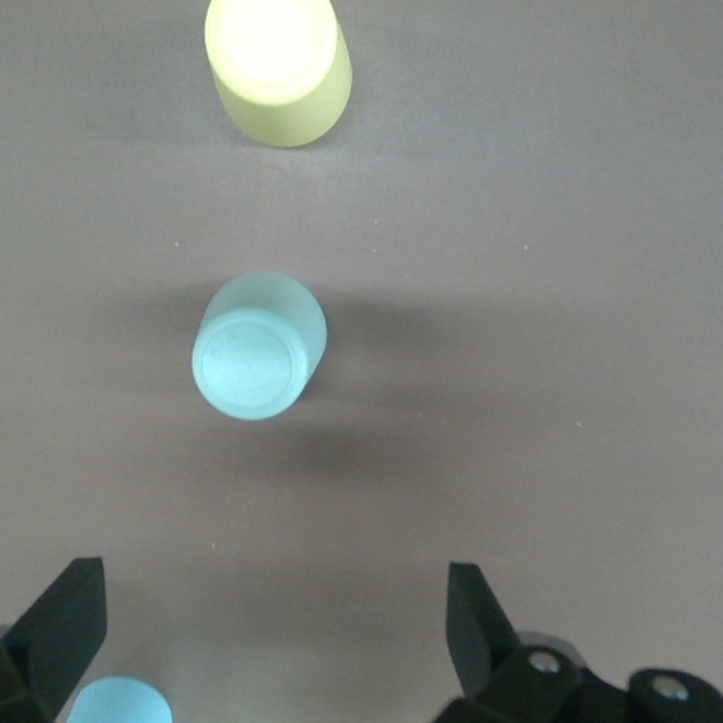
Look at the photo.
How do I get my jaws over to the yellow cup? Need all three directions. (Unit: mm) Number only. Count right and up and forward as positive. (-6, 181, 105)
